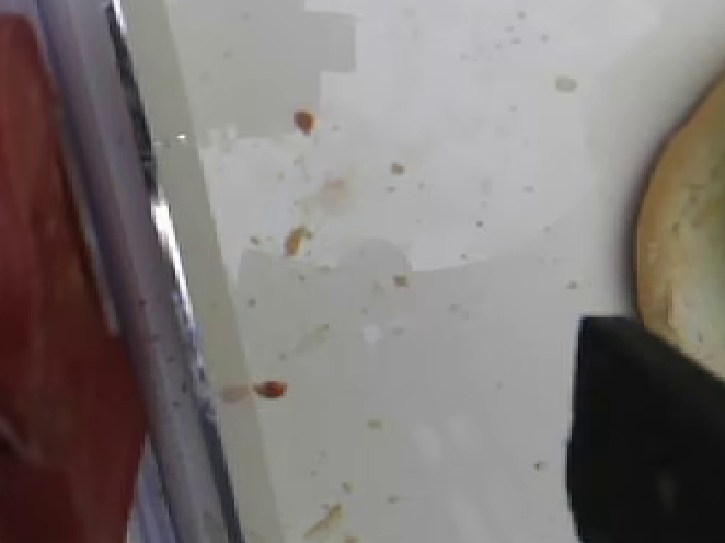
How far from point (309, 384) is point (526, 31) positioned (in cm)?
8.0

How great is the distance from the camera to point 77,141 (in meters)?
0.186

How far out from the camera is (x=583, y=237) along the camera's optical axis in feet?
0.719

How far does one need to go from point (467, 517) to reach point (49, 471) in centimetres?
11.7

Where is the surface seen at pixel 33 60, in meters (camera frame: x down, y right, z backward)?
(-0.030, -0.047, -0.150)

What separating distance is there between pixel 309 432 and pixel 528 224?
60 mm

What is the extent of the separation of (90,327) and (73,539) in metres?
0.030

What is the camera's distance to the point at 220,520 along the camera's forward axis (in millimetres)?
223

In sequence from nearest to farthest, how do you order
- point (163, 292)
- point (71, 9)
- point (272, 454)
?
1. point (71, 9)
2. point (163, 292)
3. point (272, 454)

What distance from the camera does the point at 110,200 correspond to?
0.625 ft

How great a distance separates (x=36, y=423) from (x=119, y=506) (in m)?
0.032

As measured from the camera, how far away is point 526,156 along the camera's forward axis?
0.687 feet

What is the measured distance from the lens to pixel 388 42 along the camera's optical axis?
194 mm

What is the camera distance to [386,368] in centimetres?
22.0

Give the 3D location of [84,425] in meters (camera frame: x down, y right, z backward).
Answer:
(0.022, -0.039, -0.152)

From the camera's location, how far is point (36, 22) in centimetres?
17.7

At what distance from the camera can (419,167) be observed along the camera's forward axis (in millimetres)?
205

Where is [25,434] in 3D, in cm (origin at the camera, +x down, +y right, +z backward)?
(2.1, -4.3, -13.8)

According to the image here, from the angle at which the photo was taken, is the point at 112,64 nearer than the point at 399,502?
Yes

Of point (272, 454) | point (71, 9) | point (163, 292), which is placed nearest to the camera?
point (71, 9)

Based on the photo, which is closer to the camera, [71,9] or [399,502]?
[71,9]

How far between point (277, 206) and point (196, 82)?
29 millimetres
